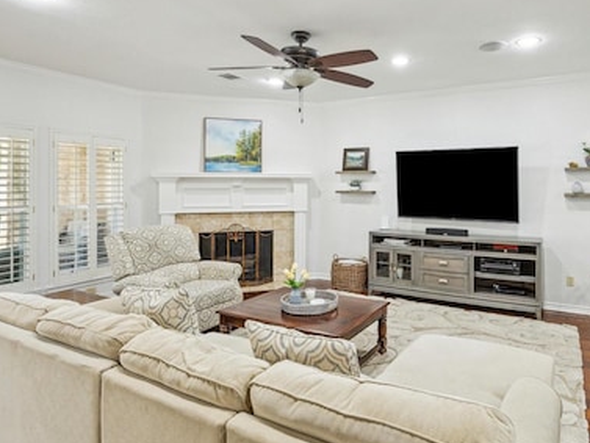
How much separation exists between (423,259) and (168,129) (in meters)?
3.84

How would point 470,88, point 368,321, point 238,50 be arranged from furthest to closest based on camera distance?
1. point 470,88
2. point 238,50
3. point 368,321

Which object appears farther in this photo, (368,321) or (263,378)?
(368,321)

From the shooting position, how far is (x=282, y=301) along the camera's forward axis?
11.5 ft

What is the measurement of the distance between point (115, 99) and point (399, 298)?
4.42 meters

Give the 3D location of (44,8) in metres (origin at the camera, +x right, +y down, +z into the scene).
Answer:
(-1.79, -1.57, 3.22)

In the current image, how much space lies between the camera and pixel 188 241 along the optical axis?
4945 mm

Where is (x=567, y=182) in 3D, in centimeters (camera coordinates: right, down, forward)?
(317, -45, 430)

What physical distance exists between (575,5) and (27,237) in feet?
18.3

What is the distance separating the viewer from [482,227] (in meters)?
4.90

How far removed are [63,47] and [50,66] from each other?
32.5 inches

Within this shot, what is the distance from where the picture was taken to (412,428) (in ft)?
3.47

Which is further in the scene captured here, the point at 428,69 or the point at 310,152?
the point at 310,152

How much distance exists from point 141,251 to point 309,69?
2649 mm

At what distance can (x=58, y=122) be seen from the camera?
5092 mm

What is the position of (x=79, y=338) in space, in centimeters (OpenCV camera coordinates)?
(-85, 46, 189)

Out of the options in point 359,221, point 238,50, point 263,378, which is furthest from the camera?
point 359,221

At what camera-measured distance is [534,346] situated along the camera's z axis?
11.4 feet

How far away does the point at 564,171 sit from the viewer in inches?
170

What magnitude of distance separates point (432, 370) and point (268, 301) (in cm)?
180

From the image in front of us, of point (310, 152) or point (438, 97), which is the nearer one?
point (438, 97)

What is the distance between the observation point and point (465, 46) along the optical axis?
343 cm

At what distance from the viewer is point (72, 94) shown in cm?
518
